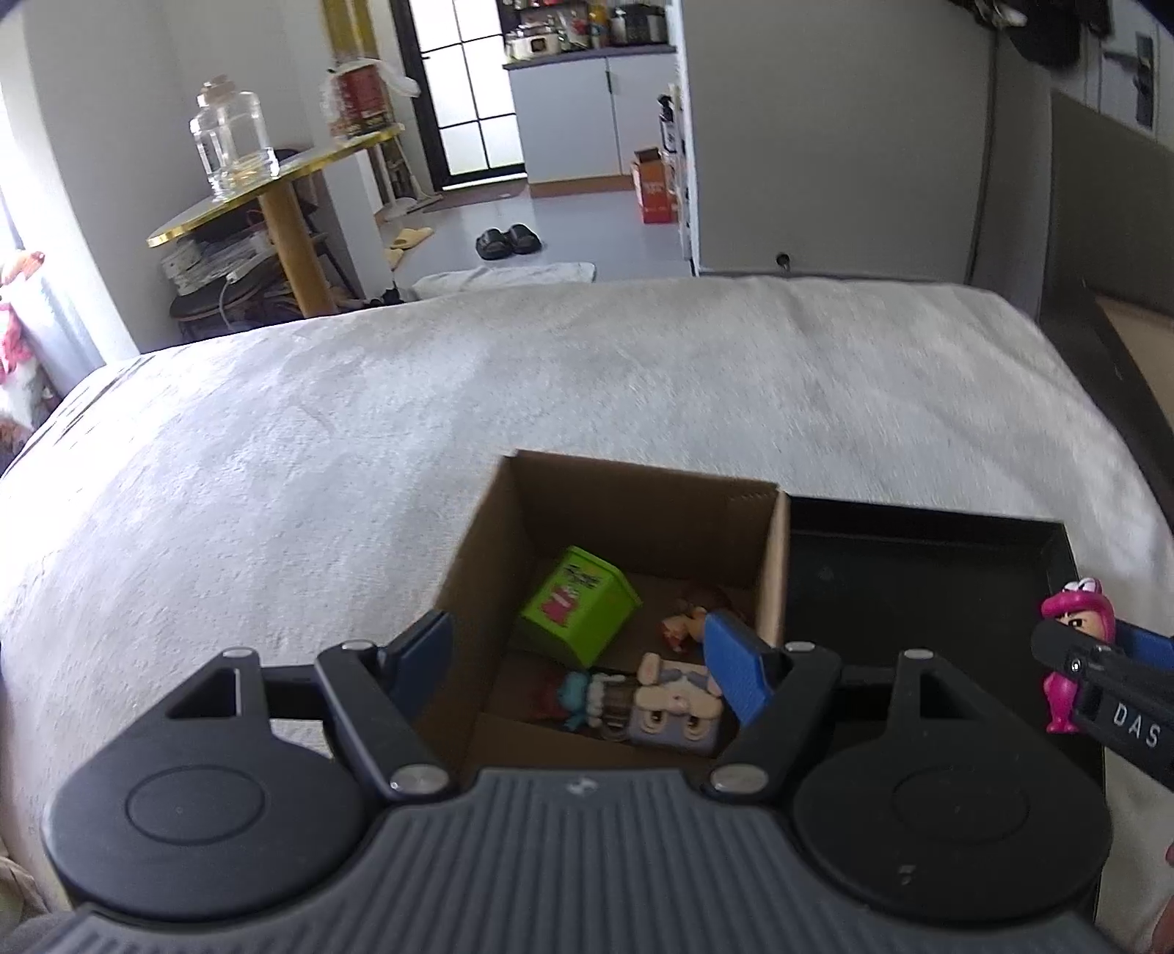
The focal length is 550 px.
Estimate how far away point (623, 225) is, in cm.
205.9
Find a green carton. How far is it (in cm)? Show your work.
Pixel: (585, 601)
Edge pixels: (542, 585), (612, 637)
Apparent size = sqrt((612 - 542)**2 + (637 - 585)**2) = 87 px
True size ~ 4.7 cm
Distance from the camera = focal length * true size / apparent size = 550 * 4.7 / 87 = 29.7 cm
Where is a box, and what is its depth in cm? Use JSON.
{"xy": [650, 173], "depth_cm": 186.6}
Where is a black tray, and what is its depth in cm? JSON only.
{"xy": [878, 581], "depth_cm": 31.6}
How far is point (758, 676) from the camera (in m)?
0.100
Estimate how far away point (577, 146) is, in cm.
230.7
